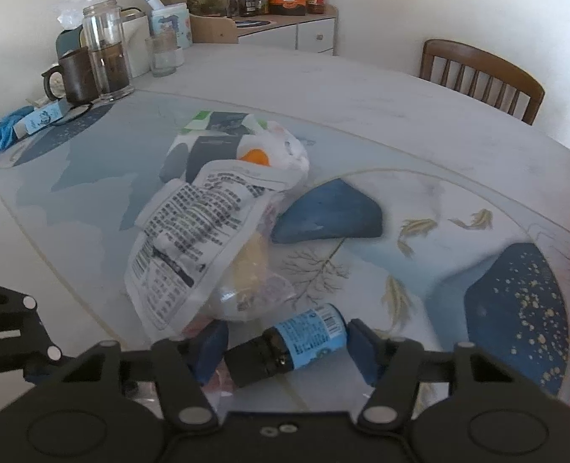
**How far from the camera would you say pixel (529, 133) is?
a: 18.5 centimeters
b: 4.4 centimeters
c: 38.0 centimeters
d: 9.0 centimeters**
c: 38.0 centimeters

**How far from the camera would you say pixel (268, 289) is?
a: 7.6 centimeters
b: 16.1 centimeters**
b: 16.1 centimeters

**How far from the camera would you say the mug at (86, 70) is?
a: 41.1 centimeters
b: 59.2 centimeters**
a: 41.1 centimeters

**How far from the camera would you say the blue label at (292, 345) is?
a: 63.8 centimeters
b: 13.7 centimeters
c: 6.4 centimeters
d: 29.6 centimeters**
b: 13.7 centimeters

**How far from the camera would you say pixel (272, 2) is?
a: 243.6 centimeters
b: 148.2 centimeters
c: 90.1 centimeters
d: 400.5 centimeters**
c: 90.1 centimeters

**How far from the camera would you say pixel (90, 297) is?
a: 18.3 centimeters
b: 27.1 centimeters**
a: 18.3 centimeters

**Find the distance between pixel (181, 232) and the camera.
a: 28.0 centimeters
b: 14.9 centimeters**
b: 14.9 centimeters

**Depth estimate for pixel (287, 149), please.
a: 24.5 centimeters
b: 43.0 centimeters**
a: 24.5 centimeters

